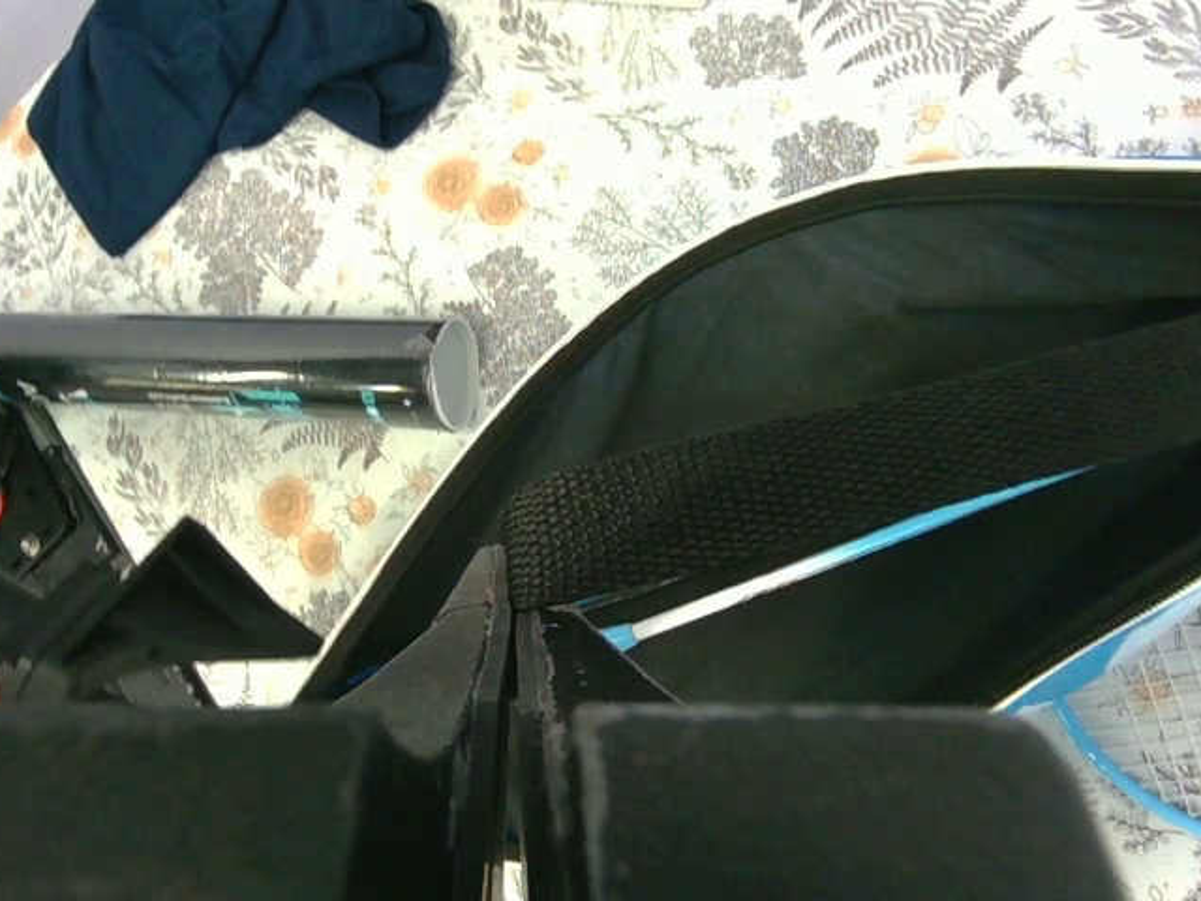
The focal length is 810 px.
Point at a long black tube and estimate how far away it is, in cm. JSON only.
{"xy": [370, 370], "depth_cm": 44.7}
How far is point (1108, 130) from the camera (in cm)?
41.4
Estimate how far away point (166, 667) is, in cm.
30.3
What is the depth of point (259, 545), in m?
0.53
